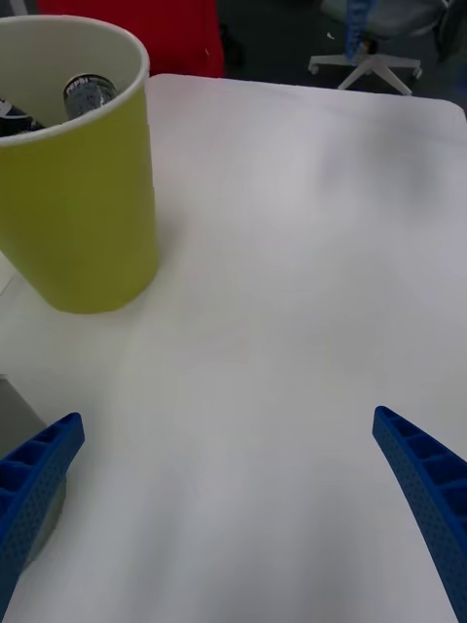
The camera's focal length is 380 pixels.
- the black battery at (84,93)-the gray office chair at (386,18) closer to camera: the black battery
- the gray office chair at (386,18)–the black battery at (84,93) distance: 2176 mm
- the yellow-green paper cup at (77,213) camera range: 312 mm
